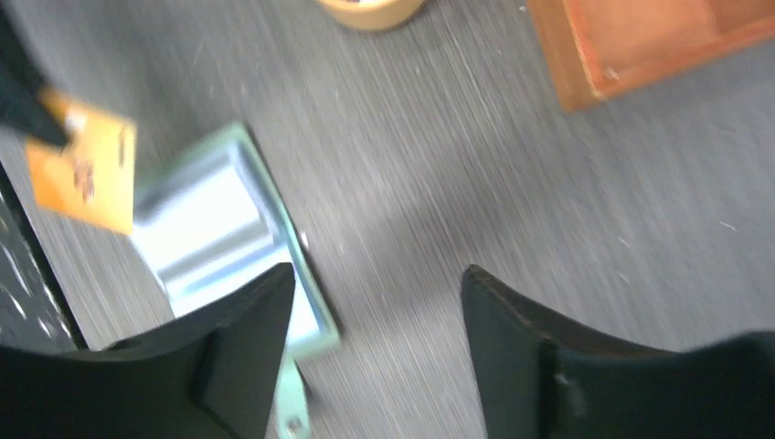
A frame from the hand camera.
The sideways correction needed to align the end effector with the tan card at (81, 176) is 160 mm left.
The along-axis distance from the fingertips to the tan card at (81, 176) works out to 75 mm.
